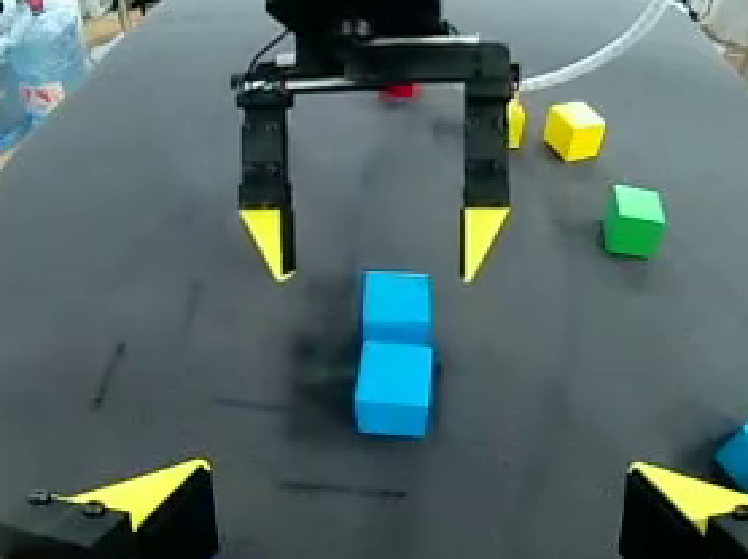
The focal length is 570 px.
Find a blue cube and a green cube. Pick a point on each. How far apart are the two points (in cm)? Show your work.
Blue cube: at (394, 388), depth: about 22.9 cm
Green cube: at (639, 213), depth: about 31.4 cm
Gap across the image: about 16.1 cm
Depth gap = 31.4 - 22.9 = 8.5 cm
Straight-line distance = sqrt(gap across the image^2 + depth gap^2) = sqrt(16.1^2 + 8.5^2) = 18.2 cm
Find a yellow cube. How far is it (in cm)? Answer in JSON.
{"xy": [571, 124], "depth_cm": 37.6}
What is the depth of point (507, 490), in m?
0.229
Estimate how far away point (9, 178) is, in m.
0.356
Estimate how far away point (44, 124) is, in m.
0.408
